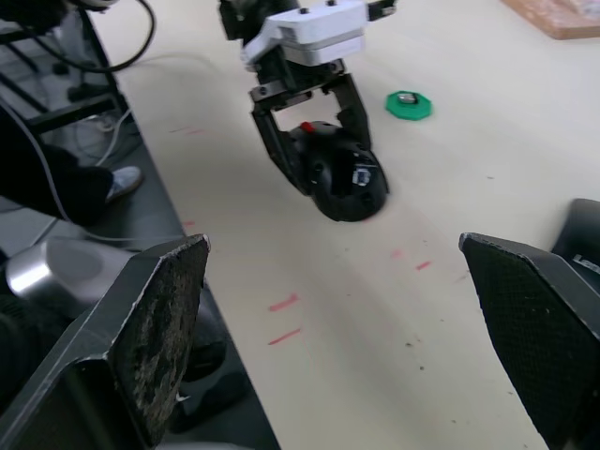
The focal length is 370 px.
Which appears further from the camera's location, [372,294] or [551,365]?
[372,294]

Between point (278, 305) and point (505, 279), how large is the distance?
0.574 feet

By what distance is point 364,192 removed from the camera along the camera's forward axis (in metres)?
0.27

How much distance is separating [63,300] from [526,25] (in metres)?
0.67

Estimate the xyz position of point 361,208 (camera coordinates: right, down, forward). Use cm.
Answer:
(4.6, -0.9, 27.2)

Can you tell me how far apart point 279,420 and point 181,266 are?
0.499 ft

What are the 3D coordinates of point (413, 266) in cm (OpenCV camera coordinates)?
(8.0, 3.1, 25.6)

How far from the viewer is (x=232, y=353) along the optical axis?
0.740 ft

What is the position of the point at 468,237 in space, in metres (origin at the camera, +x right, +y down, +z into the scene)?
(0.046, 0.004, 0.099)

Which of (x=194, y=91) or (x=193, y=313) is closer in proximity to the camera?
(x=193, y=313)

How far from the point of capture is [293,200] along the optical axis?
0.970 feet

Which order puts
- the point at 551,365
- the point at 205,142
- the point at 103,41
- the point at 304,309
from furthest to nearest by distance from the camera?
the point at 103,41, the point at 205,142, the point at 304,309, the point at 551,365

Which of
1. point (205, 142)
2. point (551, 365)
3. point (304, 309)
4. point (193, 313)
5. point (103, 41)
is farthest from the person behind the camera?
point (103, 41)

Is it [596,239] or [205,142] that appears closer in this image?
[596,239]

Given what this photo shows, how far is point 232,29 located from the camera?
260 millimetres

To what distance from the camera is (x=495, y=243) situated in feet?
0.29

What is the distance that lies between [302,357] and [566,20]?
0.55 m

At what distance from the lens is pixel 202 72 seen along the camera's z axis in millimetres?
416

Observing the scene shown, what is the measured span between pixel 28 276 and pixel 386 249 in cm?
34.6

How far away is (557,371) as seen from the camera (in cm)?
6.5

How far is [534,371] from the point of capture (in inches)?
2.79

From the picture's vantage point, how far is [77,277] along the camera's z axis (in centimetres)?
38.6

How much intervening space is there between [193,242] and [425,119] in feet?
1.05
